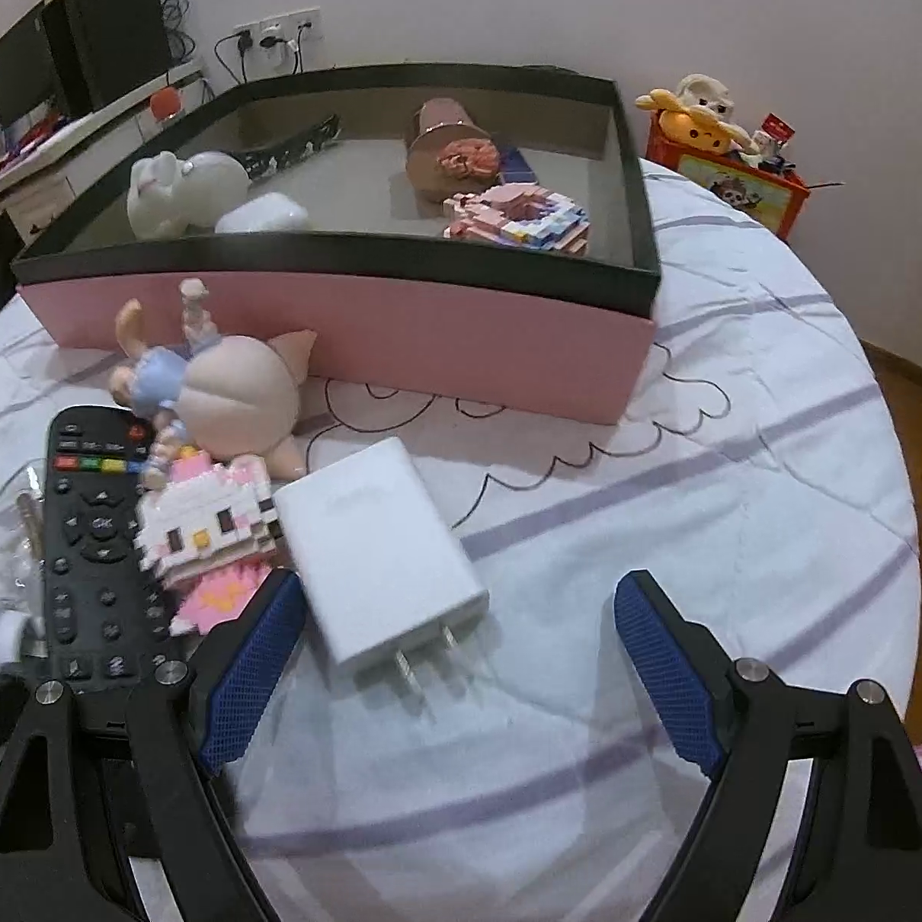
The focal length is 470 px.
Input: Pick the nearer of the white charger and the box near <760, 194>.
Output: the white charger
Input: Jaw opening for the white charger?
Output: 38 mm
